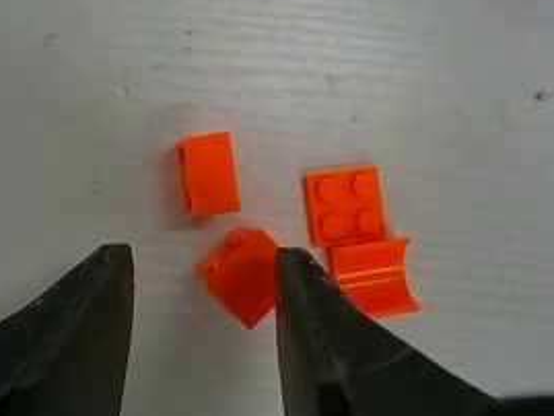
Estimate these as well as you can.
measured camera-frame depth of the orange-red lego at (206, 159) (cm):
15.7
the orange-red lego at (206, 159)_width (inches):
0.4
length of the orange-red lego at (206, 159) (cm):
1.6
